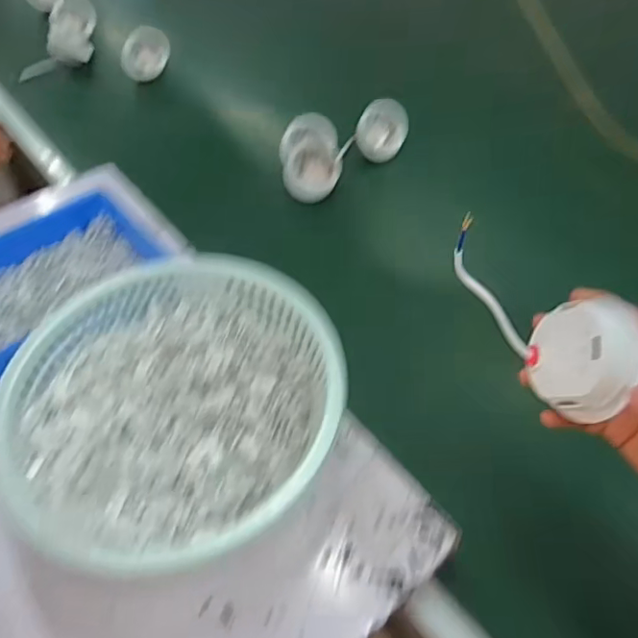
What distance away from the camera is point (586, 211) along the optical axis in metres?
0.982

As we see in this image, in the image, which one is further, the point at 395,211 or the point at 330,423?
the point at 395,211

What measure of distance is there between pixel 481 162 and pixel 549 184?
0.513 feet

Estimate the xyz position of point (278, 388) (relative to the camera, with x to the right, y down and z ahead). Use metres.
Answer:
(-0.033, 0.057, 0.460)

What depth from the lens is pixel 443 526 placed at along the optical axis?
0.438 m

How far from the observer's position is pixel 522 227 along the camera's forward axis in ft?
3.581

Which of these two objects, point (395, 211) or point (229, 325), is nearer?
point (229, 325)

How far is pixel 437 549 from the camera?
429 mm

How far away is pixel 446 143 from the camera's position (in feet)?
3.879

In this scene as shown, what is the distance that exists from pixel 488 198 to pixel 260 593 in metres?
0.938

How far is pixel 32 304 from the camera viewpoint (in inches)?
21.57

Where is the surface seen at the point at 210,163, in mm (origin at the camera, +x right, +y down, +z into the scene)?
(-239, -345, 1219)

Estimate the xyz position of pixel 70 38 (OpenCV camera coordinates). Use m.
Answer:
(-0.468, -0.528, 1.026)

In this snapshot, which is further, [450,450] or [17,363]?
[450,450]

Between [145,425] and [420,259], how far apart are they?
89.0 centimetres

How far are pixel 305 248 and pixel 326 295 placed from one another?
118 mm

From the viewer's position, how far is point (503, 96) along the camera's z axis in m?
1.089

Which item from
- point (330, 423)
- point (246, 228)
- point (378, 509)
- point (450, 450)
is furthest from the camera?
point (246, 228)

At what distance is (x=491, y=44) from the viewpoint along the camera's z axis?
3.576ft

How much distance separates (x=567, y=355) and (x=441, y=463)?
0.876m

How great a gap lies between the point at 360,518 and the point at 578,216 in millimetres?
782

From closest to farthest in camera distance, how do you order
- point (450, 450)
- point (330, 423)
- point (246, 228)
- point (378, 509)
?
point (330, 423), point (378, 509), point (450, 450), point (246, 228)

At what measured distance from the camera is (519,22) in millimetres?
1047
